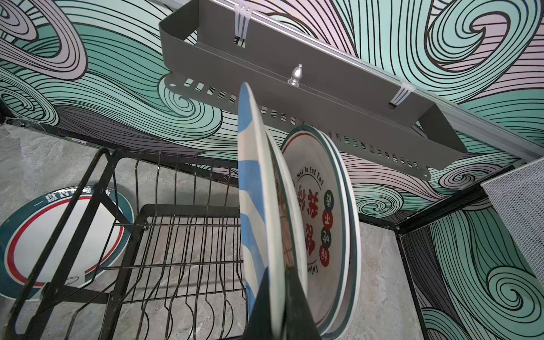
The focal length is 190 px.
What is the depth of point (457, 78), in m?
0.325
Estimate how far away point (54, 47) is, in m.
0.352
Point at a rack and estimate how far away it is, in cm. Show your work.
Pixel: (369, 131)
Edge pixels: (160, 32), (456, 135)
Apparent span = sqrt((456 - 160)**2 + (135 - 32)**2) = 313 px
True span ~ 38.9 cm
Distance = focal length * true span / apparent span = 190 * 38.9 / 313 = 23.6 cm
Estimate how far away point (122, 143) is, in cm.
51.7
